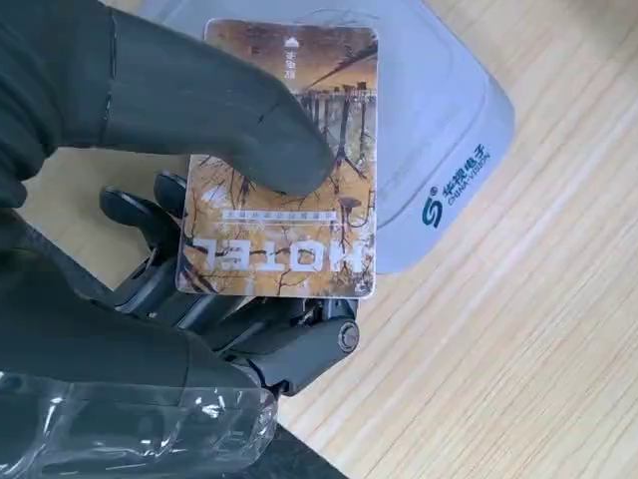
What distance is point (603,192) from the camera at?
The depth is 173 millimeters.

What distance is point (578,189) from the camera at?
The depth is 171 millimeters.

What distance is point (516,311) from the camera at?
The depth is 169 millimeters.

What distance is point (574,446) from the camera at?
The depth is 177 millimeters.

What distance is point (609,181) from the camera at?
The depth is 173 millimeters.

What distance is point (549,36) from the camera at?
The depth is 164 millimeters.

